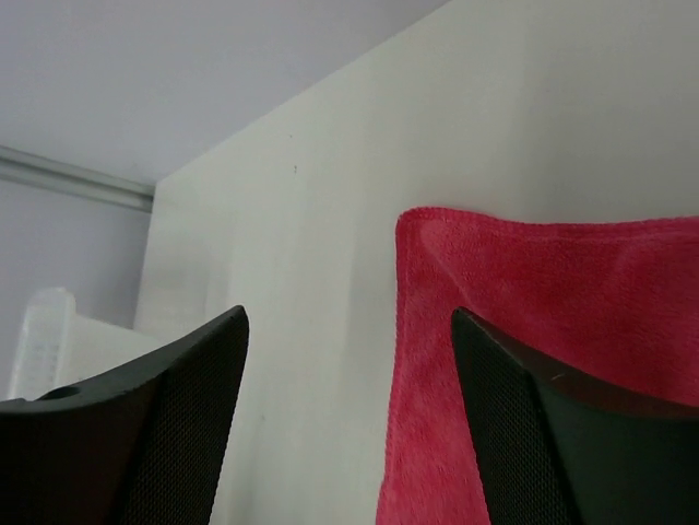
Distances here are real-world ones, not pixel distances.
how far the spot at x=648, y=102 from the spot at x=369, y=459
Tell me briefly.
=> roughly 7.4 in
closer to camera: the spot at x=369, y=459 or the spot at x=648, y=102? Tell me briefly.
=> The spot at x=648, y=102 is closer.
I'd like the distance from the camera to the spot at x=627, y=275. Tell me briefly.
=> The depth is 5.2 in.
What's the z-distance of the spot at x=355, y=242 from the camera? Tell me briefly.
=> The depth is 9.4 in.
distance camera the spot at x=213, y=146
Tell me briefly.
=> Depth: 17.0 in.
